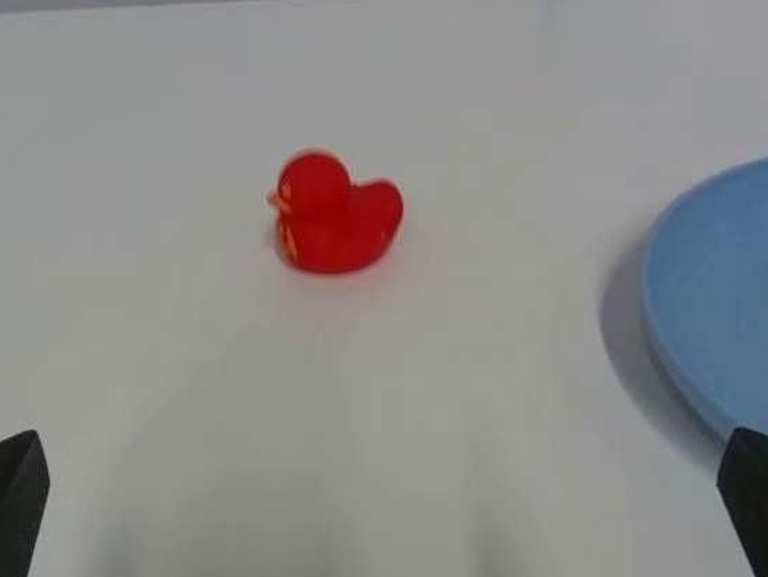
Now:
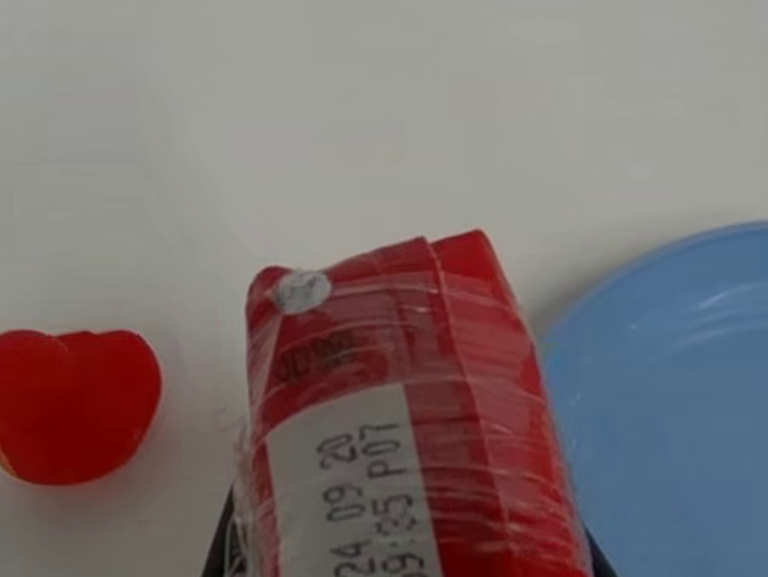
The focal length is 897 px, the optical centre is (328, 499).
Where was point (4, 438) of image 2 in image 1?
[296, 226]
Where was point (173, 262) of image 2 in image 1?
[408, 174]
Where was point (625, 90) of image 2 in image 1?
[752, 100]
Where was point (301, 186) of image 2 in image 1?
[502, 140]
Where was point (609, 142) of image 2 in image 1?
[736, 126]
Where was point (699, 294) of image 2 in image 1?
out of view
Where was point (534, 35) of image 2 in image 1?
[684, 70]
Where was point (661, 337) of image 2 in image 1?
[765, 219]
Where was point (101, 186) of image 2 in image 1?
[362, 135]
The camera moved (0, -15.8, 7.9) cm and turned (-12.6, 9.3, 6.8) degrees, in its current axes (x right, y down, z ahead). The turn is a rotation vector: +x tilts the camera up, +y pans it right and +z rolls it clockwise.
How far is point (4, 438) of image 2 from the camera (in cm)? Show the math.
In image 1: (296, 226)
Lens distortion: small
Without the rotation = (296, 226) rotated by (12.6, -9.3, -6.8) degrees = (88, -3)
Disparity in y = -3 − 438 = -441 px
Pixels from centre = -3 − 499 = -502 px
Depth = (focal length × move down − pixels from centre × move ahead) / disparity = (897 × (-15.8) − (-502) × 7.9) / (-441) = (-14172.6 − (-3965.8)) / (-441) = -10206.8 / (-441) = 23.1 cm
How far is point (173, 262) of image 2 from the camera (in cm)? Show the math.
In image 1: (408, 174)
Lens distortion: small
Without the rotation = (408, 174) rotated by (12.6, -9.3, -6.8) degrees = (206, -73)
Disparity in y = -73 − 262 = -335 px
Pixels from centre = -73 − 499 = -572 px
Depth = (focal length × move down − pixels from centre × move ahead) / disparity = (897 × (-15.8) − (-572) × 7.9) / (-335) = (-14172.6 − (-4518.8)) / (-335) = -9653.8 / (-335) = 28.8 cm
